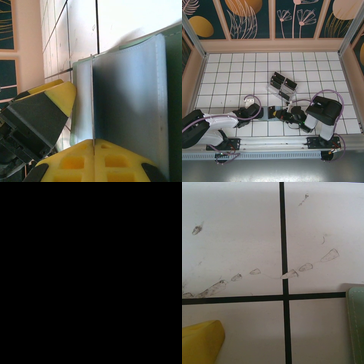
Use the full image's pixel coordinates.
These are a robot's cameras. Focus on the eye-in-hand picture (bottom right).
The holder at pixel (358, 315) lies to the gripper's right.
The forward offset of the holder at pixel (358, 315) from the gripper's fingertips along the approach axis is 0.5 in.
